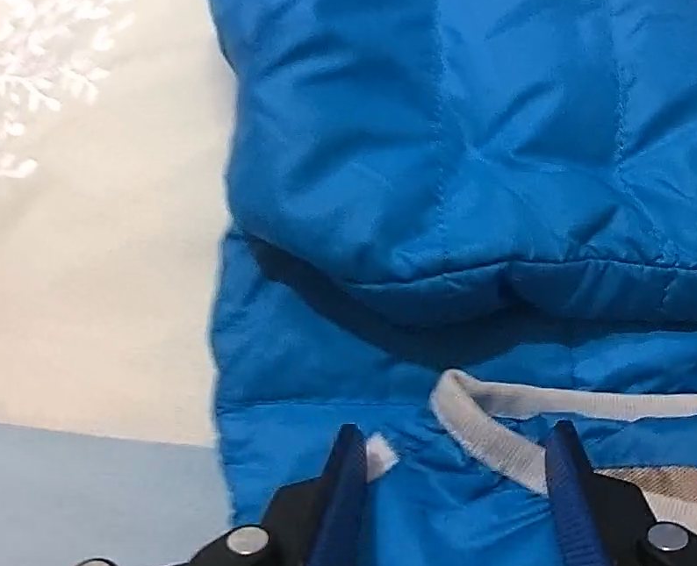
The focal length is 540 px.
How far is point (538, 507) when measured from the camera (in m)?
0.103

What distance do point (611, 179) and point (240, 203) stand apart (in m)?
0.103

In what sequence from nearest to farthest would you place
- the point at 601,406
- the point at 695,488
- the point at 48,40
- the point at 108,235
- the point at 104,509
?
the point at 695,488 < the point at 601,406 < the point at 104,509 < the point at 108,235 < the point at 48,40

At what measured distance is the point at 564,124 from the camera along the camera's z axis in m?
0.142

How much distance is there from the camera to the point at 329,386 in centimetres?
14.1

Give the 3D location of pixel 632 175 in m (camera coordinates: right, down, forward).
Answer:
(0.081, -0.032, 0.139)

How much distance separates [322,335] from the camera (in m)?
0.143

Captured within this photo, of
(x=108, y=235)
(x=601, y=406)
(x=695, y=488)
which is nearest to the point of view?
(x=695, y=488)

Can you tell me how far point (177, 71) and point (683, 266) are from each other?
19.8cm

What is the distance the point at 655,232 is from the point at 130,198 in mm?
173

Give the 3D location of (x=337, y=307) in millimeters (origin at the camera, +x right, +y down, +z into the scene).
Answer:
(-3, 7, 145)

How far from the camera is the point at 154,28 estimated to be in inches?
8.49

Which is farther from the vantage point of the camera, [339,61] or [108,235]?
[108,235]

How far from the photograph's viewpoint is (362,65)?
141 mm

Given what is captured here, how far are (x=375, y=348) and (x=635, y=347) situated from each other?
0.236 feet

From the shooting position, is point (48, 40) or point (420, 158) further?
point (48, 40)

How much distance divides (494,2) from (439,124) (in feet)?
0.187

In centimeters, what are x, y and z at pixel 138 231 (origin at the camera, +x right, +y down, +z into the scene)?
(-7.5, -1.8, 18.1)

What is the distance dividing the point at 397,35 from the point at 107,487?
164 millimetres

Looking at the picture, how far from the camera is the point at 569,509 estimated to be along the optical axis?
0.088m

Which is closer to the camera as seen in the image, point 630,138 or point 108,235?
point 630,138

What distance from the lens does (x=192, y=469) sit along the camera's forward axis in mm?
154

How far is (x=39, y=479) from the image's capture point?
0.154m
